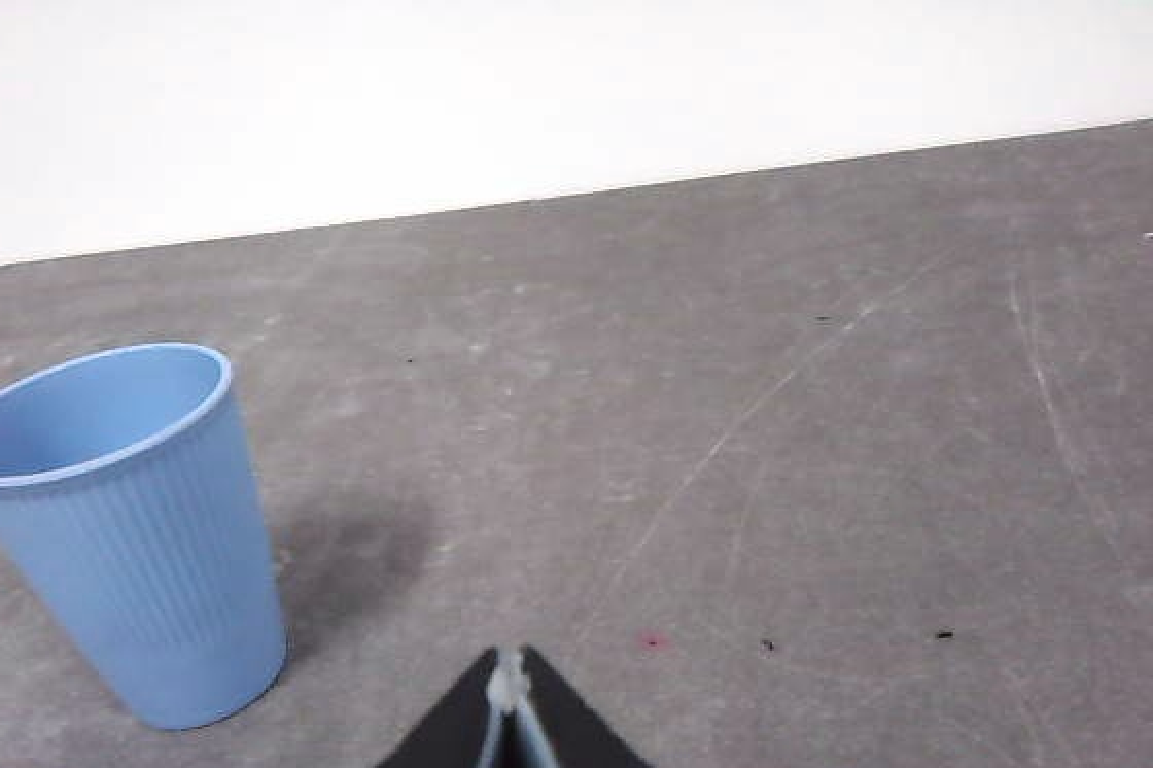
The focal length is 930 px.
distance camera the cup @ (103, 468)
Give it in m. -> 0.241 m
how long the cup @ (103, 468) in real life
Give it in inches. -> 4.8 in
